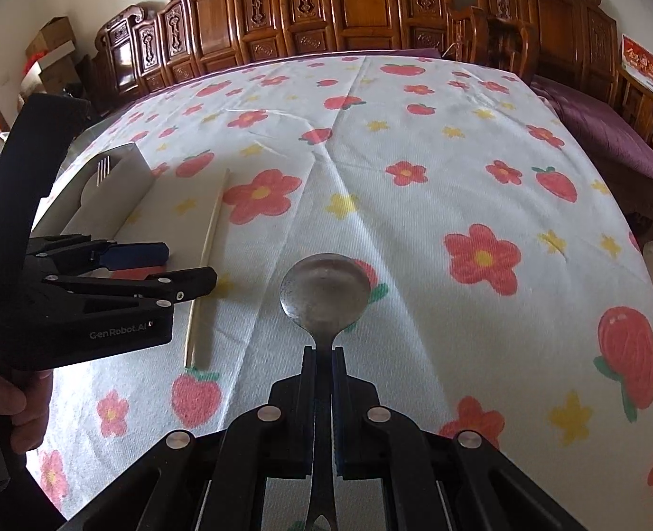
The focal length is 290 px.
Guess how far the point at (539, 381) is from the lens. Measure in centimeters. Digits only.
12
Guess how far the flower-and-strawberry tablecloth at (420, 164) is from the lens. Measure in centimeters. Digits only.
24
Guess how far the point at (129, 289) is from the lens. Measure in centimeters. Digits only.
12
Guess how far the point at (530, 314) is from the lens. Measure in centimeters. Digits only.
14
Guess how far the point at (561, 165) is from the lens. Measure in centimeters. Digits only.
22
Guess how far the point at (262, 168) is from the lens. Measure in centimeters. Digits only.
26
